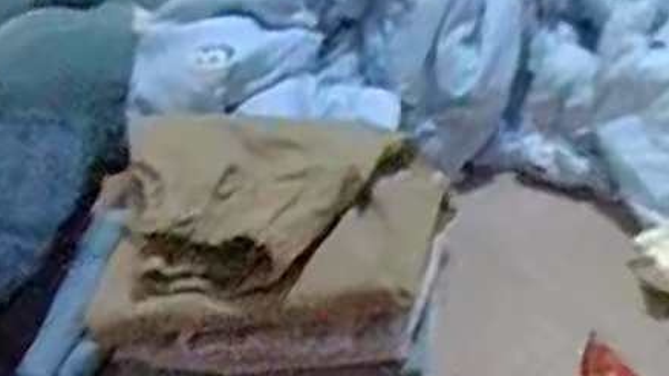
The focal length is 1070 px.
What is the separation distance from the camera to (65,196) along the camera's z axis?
2.988 feet

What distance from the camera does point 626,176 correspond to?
94.6cm

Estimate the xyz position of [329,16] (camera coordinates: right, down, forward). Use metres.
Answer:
(-0.004, -0.175, 1.087)

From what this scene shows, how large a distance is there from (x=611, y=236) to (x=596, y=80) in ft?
0.524

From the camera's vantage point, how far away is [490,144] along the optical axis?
105.4cm

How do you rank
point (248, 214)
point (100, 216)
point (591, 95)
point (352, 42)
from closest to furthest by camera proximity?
1. point (248, 214)
2. point (100, 216)
3. point (591, 95)
4. point (352, 42)

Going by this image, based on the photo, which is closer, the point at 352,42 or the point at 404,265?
the point at 404,265

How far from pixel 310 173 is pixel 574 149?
1.112 feet

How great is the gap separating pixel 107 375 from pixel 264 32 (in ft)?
1.207

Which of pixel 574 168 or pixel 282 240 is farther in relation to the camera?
pixel 574 168

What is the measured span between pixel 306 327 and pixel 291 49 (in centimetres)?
37.2

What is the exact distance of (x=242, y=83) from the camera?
3.160 ft

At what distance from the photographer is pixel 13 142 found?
941 mm

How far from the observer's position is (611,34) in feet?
3.164

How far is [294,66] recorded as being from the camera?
1.022m

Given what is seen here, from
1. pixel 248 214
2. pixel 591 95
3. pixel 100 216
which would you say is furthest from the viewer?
pixel 591 95

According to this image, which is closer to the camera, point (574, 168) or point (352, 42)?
point (574, 168)

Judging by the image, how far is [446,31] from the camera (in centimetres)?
100.3

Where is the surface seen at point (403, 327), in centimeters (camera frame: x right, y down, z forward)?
(4.8, 9.8, 74.8)

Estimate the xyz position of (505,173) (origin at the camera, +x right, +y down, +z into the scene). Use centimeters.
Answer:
(16.9, -1.4, 104.6)

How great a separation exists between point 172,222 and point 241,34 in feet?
1.018

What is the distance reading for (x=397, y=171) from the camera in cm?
85.4

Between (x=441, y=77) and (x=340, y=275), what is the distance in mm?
326
